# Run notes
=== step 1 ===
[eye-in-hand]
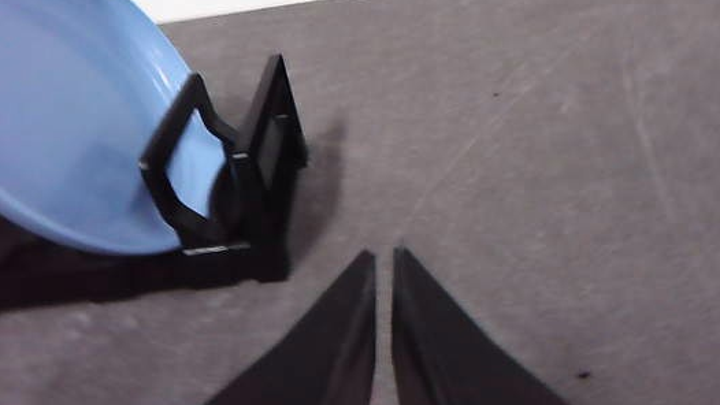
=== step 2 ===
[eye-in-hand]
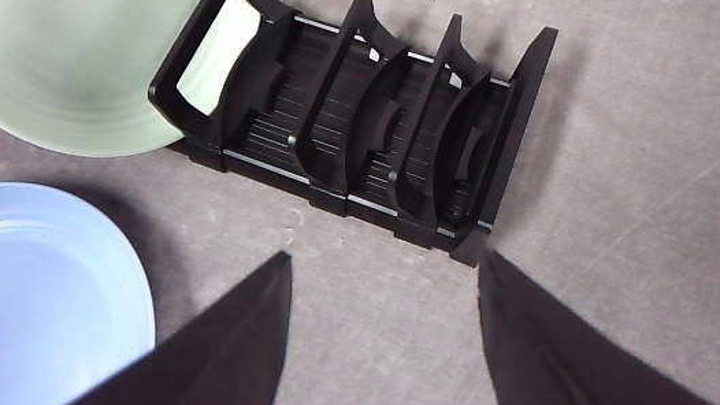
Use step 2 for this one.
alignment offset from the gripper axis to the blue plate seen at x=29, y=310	Left by 198 millimeters; down by 152 millimeters.
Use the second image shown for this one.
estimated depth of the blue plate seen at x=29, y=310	348 millimeters.
